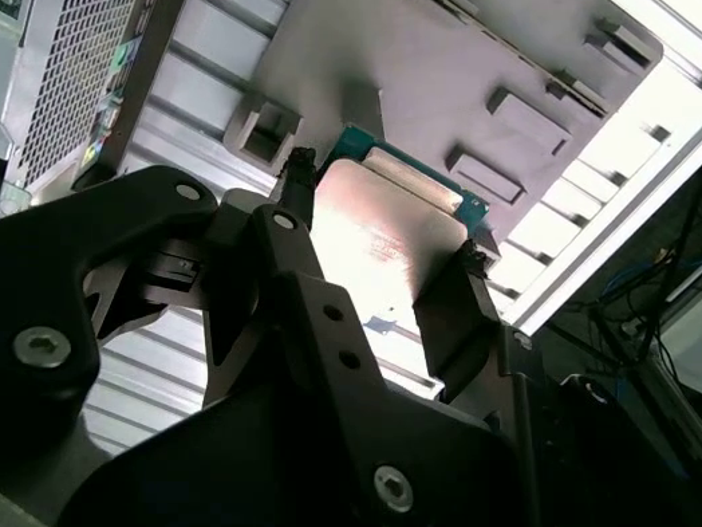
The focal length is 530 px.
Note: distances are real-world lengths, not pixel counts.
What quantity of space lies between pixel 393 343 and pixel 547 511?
15.97 inches

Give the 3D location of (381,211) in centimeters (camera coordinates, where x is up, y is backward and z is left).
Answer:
(1.4, -14.1, -0.8)

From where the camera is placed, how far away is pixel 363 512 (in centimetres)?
5.8

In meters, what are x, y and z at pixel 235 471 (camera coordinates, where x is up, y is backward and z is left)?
(-0.025, -0.064, 0.014)

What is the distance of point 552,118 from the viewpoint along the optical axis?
36.1 centimetres

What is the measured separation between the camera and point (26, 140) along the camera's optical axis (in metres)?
0.224

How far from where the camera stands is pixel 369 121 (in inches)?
11.56

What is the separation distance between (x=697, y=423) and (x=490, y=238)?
101.8 centimetres

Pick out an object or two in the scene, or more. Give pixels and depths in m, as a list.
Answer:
- cpu (382, 233): 0.148 m

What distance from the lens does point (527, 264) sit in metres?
0.432

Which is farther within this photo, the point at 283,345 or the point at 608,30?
the point at 608,30

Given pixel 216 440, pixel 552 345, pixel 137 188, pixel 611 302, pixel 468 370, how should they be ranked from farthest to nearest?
pixel 552 345 > pixel 611 302 > pixel 468 370 > pixel 137 188 > pixel 216 440

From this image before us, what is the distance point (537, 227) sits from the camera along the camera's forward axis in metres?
0.414

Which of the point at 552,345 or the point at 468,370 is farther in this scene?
the point at 552,345

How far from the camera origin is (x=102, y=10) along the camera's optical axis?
0.240 metres

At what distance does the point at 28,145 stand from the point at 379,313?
0.182 meters

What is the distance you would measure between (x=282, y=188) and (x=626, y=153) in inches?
13.18

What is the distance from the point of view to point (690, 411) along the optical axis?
44.72 inches
